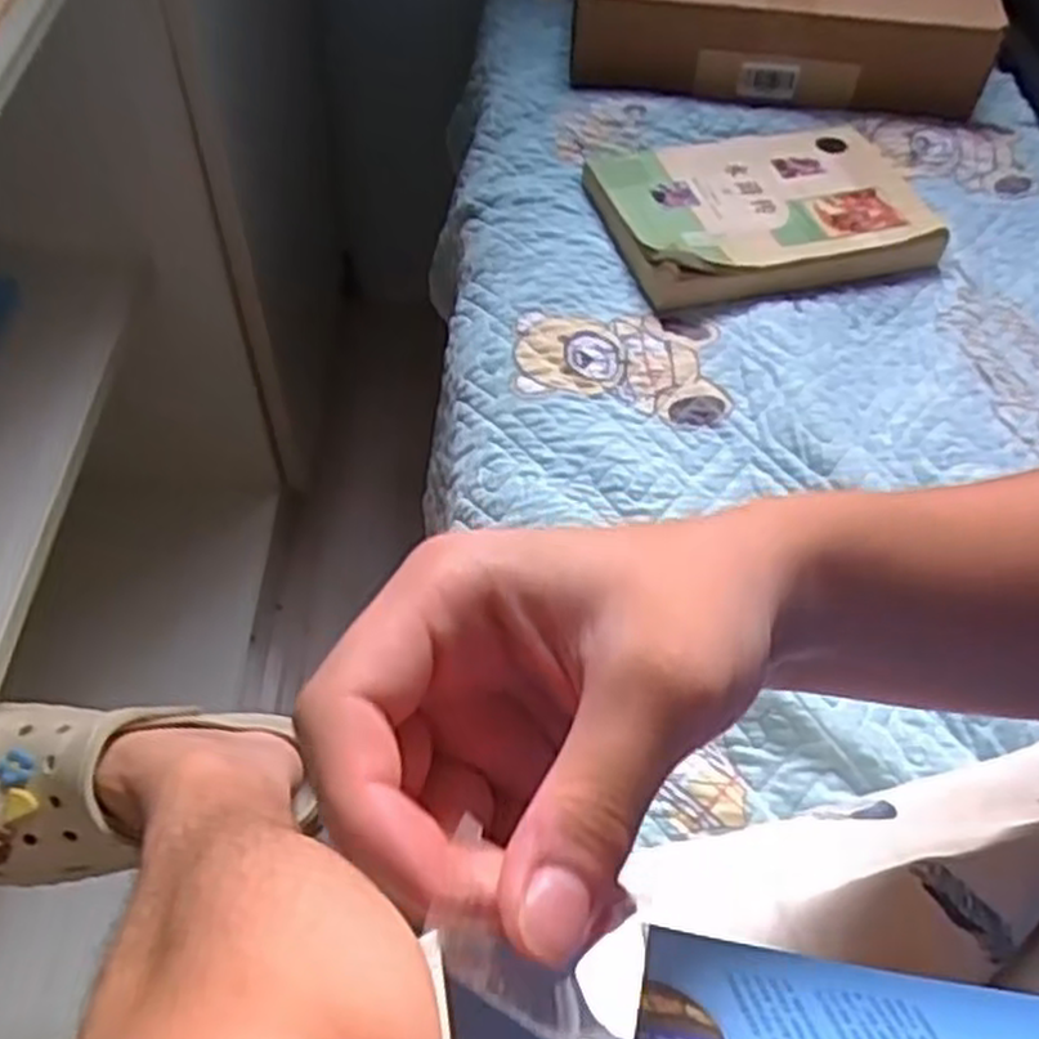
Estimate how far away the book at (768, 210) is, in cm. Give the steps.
Endpoints: (613, 242), (923, 200)
Physical size ≈ 24.6 cm
Size in the image = √((923 - 613)² + (242 - 200)²) = 313 px
Focal length ≈ 970 px
Distance from the camera = focal length × physical size / size in the image = 970 × 24.6 / 313 = 76.2 cm
